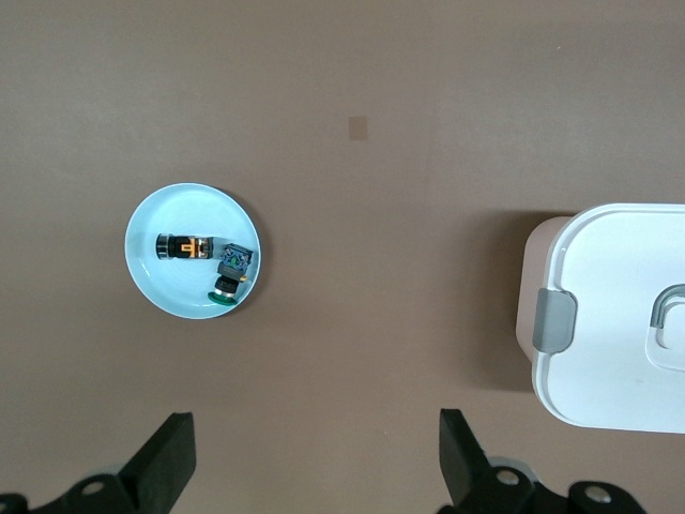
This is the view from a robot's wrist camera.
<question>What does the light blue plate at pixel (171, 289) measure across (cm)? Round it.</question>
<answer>18</answer>
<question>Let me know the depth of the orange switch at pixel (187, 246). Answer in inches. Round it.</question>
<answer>21</answer>
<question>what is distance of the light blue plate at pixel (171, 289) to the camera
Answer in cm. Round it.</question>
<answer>58</answer>
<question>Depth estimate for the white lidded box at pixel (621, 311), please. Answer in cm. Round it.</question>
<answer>41</answer>
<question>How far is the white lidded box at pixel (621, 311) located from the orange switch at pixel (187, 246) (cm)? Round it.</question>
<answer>50</answer>
